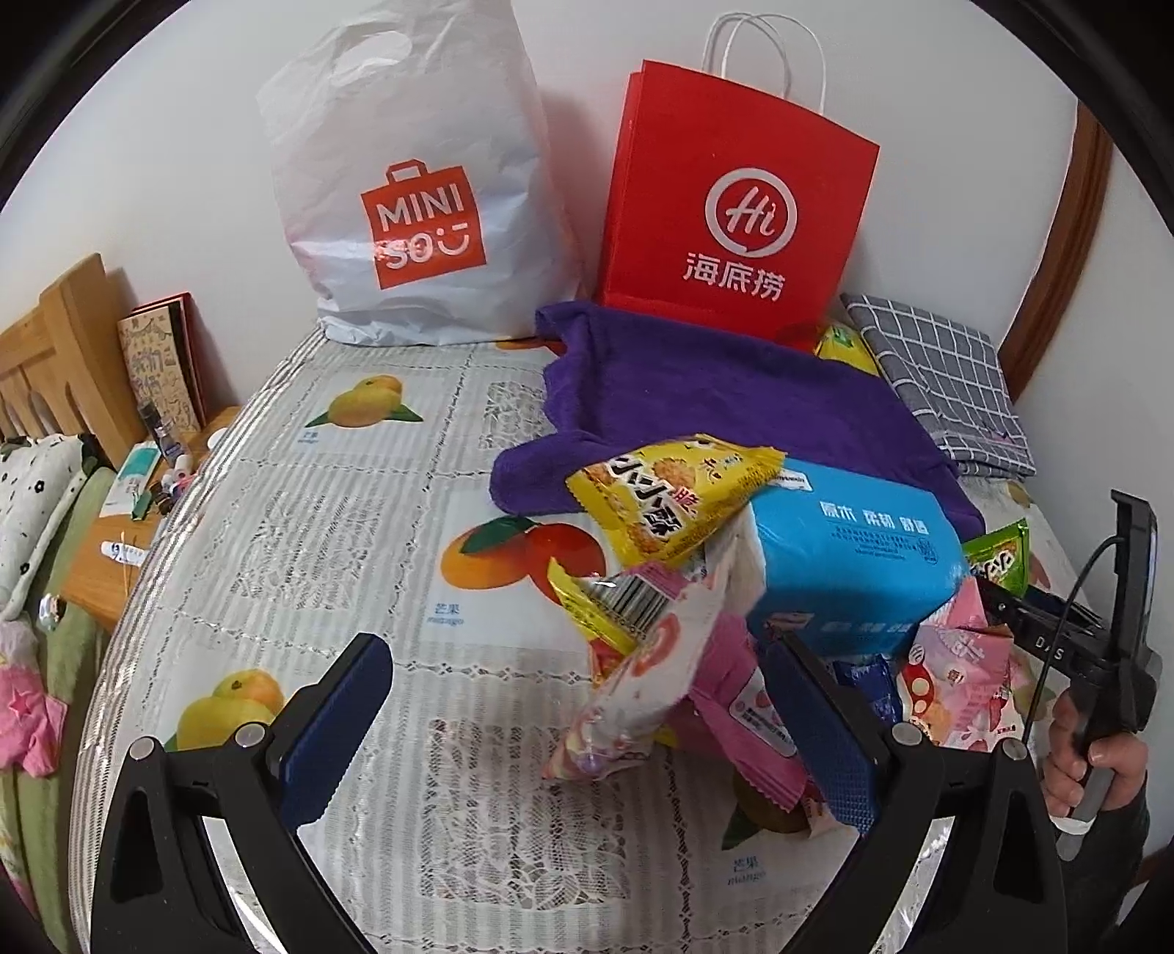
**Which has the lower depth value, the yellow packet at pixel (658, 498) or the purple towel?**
The yellow packet

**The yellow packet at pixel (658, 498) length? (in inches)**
3.3 inches

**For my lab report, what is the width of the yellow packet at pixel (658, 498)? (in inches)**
1.8 inches

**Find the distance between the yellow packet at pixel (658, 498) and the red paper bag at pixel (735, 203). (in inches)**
11.4 inches

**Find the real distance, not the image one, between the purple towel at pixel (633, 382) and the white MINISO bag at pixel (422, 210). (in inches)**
8.7 inches

